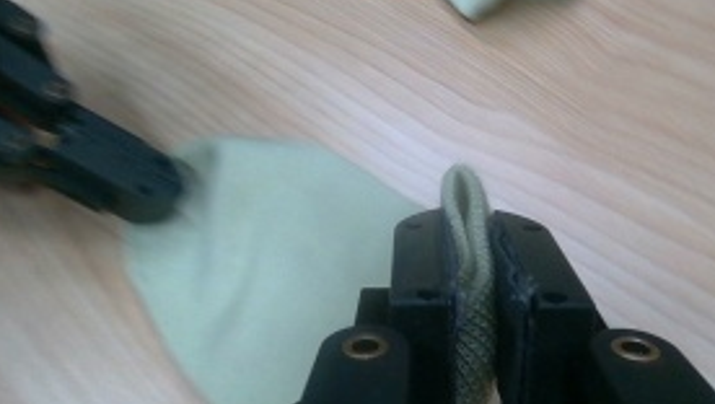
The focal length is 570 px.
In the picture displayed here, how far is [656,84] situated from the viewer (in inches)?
7.88

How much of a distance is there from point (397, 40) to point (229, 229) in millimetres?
103

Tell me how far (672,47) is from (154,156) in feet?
0.630

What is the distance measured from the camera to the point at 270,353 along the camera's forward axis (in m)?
0.167

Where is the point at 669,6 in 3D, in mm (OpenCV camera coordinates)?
(125, -79, 219)

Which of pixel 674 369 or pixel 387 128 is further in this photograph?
pixel 387 128

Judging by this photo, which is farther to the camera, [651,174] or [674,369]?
[651,174]

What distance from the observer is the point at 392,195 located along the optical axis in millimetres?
194

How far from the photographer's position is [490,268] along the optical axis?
0.097 meters

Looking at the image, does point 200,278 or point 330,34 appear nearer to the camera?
point 200,278

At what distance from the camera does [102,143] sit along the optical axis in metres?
0.183

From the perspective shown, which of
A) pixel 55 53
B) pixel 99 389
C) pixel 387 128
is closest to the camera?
pixel 99 389

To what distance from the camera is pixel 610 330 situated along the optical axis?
73 millimetres

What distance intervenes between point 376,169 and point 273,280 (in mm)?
54

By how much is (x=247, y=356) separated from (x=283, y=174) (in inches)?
2.65

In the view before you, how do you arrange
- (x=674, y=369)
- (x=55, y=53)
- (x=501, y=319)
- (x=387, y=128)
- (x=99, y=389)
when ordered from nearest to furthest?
(x=674, y=369), (x=501, y=319), (x=99, y=389), (x=387, y=128), (x=55, y=53)

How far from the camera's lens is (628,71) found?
0.675ft

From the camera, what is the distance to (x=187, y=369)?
169 millimetres

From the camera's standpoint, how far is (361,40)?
0.236 m

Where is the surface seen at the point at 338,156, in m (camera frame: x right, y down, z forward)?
(-0.006, -0.016, 0.206)

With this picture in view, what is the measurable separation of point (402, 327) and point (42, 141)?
0.141 m

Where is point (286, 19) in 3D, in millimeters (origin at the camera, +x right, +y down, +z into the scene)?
(-30, -78, 249)

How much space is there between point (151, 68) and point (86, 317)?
0.358 feet
